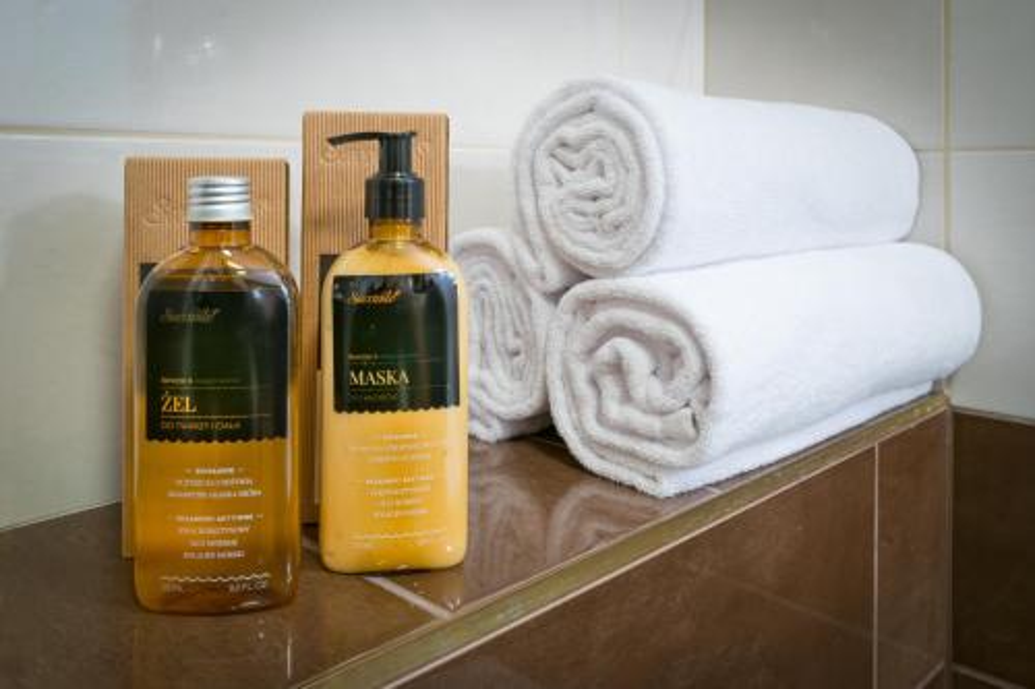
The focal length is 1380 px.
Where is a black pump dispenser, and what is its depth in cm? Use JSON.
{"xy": [392, 176], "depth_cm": 59.2}
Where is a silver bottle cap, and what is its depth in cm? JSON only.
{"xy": [218, 199], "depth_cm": 55.6}
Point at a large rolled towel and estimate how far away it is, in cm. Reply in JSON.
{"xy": [750, 356], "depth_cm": 68.0}
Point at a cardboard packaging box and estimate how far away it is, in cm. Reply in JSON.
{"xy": [348, 228], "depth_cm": 63.8}
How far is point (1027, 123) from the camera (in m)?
0.86
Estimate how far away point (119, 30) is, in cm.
67.0
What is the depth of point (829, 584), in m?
0.78
